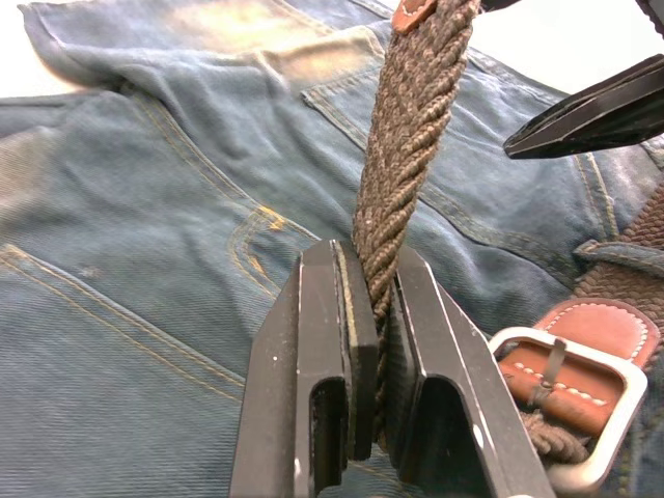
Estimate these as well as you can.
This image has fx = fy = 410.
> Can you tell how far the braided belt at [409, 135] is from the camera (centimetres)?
7.1 cm
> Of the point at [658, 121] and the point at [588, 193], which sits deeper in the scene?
the point at [588, 193]
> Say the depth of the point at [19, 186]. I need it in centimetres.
19.8 cm
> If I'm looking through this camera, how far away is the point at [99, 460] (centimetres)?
13.6 cm
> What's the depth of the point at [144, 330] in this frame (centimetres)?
16.7 cm
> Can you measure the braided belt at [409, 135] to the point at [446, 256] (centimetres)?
13.2 cm
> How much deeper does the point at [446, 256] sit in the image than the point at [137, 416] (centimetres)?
4.8 cm
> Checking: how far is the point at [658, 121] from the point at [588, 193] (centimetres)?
8.1 cm
